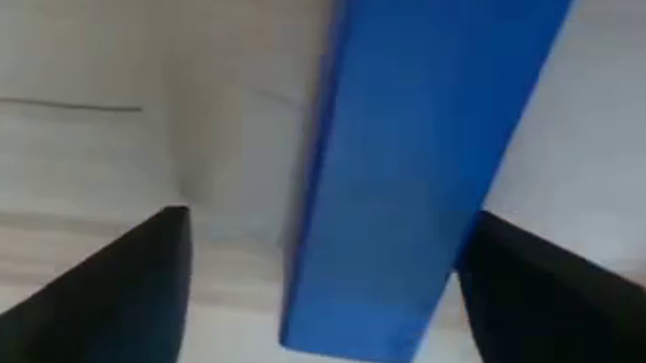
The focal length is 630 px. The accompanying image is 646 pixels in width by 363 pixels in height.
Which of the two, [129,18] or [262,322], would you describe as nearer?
[129,18]

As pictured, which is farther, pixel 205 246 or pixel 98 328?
pixel 205 246

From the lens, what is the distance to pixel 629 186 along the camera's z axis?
0.10 m

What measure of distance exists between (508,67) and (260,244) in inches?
2.51

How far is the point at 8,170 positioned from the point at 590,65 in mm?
95

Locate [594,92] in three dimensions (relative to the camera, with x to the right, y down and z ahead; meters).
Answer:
(0.038, -0.013, 0.090)

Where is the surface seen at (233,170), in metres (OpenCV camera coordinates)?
(-0.015, -0.002, 0.104)

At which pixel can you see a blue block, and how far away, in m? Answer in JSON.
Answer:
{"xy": [426, 135], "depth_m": 0.074}

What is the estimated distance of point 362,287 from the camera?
94mm

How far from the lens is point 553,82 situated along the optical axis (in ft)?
0.29

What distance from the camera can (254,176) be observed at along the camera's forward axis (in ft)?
0.34

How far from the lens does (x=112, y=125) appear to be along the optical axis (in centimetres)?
9.9

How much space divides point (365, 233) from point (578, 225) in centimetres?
4.4

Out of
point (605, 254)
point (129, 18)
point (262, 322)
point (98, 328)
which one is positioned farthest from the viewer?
point (262, 322)

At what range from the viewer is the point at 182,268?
0.299 feet

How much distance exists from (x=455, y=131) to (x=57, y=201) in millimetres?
75

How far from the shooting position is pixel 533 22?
6.3cm

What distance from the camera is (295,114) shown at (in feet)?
0.31
